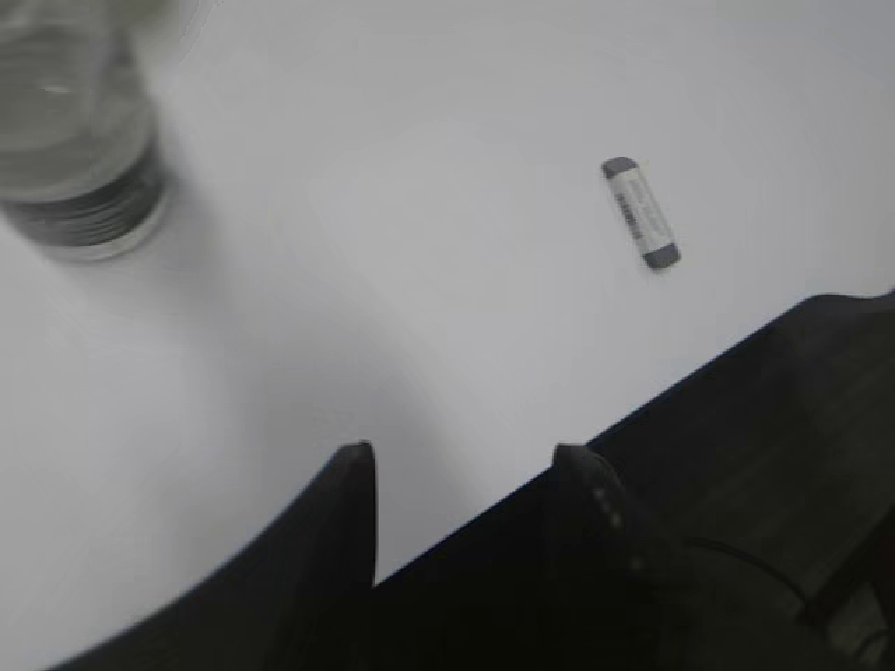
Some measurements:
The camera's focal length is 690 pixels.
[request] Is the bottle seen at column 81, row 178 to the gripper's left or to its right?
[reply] left
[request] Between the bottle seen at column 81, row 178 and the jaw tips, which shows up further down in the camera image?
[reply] the jaw tips
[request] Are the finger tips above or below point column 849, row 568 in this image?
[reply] above
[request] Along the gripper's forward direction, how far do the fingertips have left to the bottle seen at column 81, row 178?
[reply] ~4.3 inches
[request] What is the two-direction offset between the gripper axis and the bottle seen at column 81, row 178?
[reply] left 4.5 inches; up 1.4 inches
